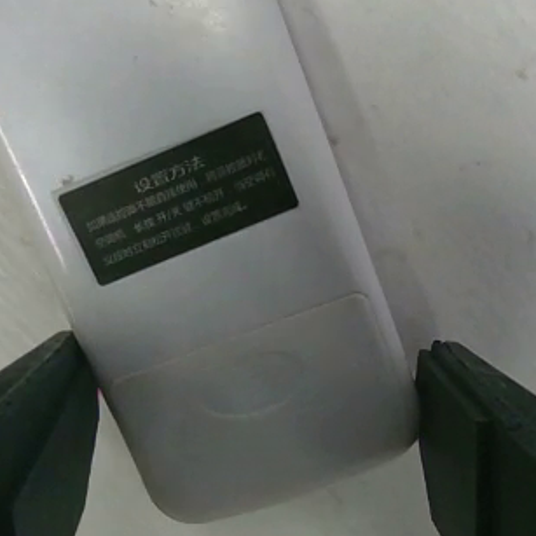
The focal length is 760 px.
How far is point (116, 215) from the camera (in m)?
0.128
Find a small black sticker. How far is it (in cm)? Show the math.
Pixel: (198, 192)
Endpoints: (79, 241), (279, 158)
Apparent size = sqrt((279 - 79)**2 + (241 - 158)**2) = 217 px
Real size ~ 3.7 cm
Distance = focal length * real size / apparent size = 760 * 3.7 / 217 = 13.0 cm
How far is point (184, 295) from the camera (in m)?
0.131
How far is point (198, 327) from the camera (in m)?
0.132
